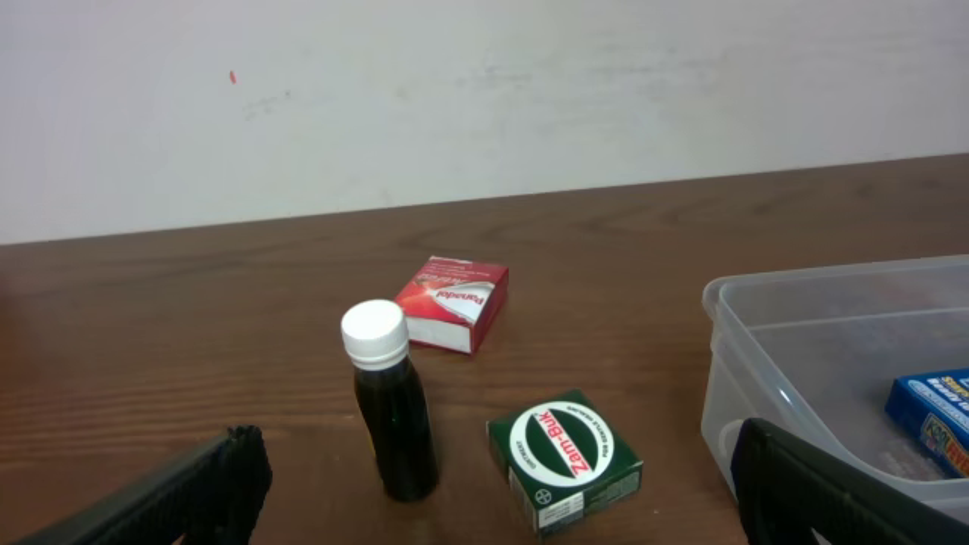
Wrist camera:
Q: To place the dark green carton @ [570, 467] at the blue pack, which direction across the image would it travel, left or right?
A: right
Q: Moving the blue pack toward the red cardboard ActiFast carton @ [456, 292]: is that a move to the left or to the right in this view?
A: left
Q: The red cardboard ActiFast carton @ [456, 292] is fixed. To meet it, should the blue pack go farther from the camera or closer to the camera? Reply with one of those two words.
A: farther
